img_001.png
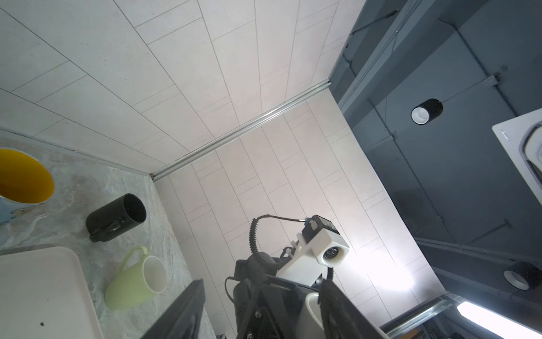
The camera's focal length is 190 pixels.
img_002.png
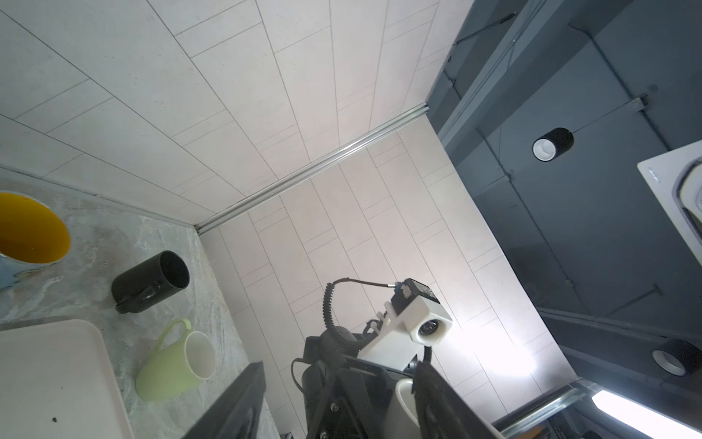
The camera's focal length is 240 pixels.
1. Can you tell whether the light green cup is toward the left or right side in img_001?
Left
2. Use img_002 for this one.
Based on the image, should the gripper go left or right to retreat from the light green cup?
Right
